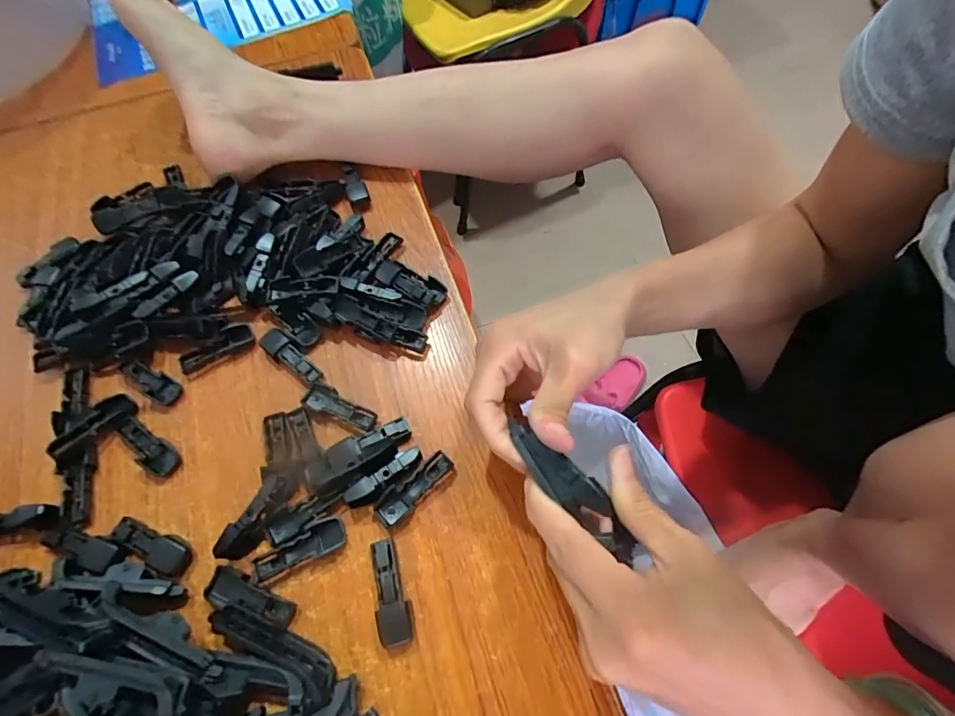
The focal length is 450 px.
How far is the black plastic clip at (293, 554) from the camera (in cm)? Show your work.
Edges: (253, 571), (345, 528)
Real span ~ 5.7 cm
Span in pixels = sqrt((345 - 253)**2 + (571 - 528)**2) = 102 px
Depth = focal length * real span / span in pixels = 450 * 5.7 / 102 = 25.1 cm
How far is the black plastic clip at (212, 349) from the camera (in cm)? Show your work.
Edges: (180, 364), (252, 330)
Real span ~ 5.6 cm
Span in pixels = sqrt((252 - 180)**2 + (364 - 330)**2) = 80 px
Depth = focal length * real span / span in pixels = 450 * 5.6 / 80 = 31.5 cm
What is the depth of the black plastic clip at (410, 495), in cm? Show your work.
Edges: (381, 522), (447, 456)
Real span ~ 5.5 cm
Span in pixels = sqrt((447 - 381)**2 + (522 - 456)**2) = 93 px
Depth = focal length * real span / span in pixels = 450 * 5.5 / 93 = 26.6 cm
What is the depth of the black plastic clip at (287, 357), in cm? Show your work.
Edges: (264, 334), (321, 380)
Real span ~ 5.0 cm
Span in pixels = sqrt((321 - 264)**2 + (380 - 334)**2) = 73 px
Depth = focal length * real span / span in pixels = 450 * 5.0 / 73 = 30.8 cm
